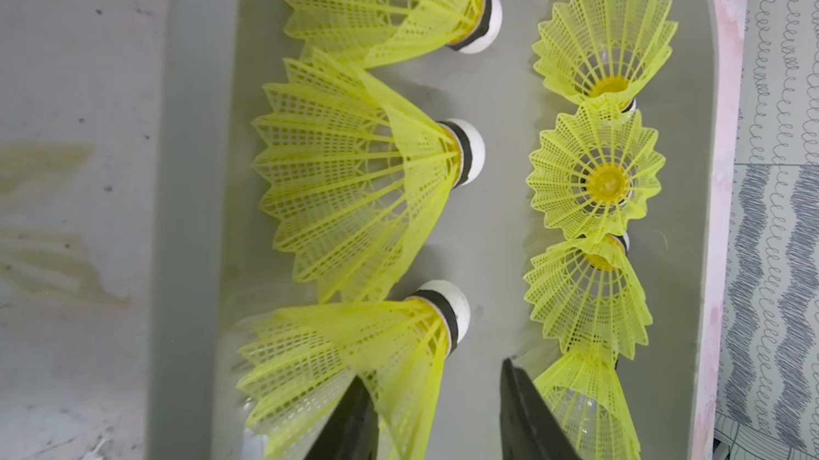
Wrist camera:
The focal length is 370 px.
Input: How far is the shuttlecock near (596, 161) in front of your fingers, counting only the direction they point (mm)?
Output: 142 mm.
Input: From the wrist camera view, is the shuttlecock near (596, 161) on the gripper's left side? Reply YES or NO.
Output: NO.
